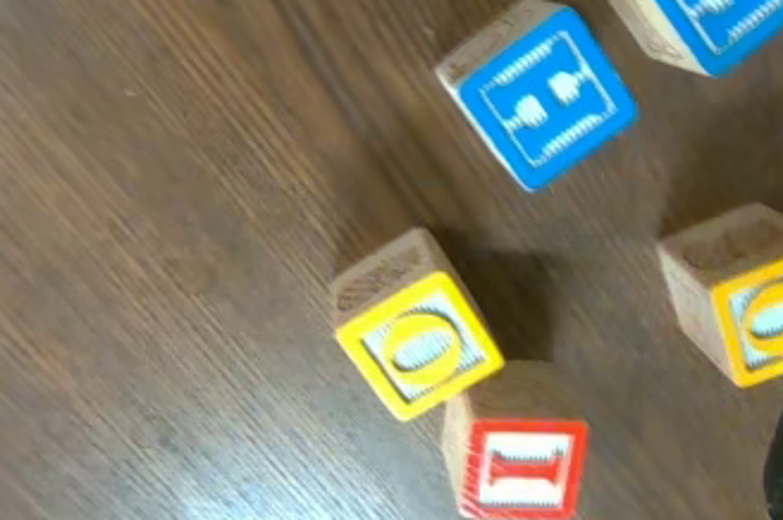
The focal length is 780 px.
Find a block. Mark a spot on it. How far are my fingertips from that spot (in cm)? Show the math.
Where the fingertips would meet: pixel (330, 463), depth ≈ 9.5 cm
Block: pixel (531, 79), depth ≈ 16.5 cm
Forward = object depth − fingertip depth = 16.5 − 9.5 = 7.0 cm
Right of the fingertips ≈ 4.2 cm
Down from the fingertips ≈ -5.7 cm
Straight-line distance = √(forward² + right² + down²) = √(7.0² + 4.2² + (-5.7)²) = 10.0 cm
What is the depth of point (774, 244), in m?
0.19
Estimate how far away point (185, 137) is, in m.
0.20
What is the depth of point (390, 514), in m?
0.23
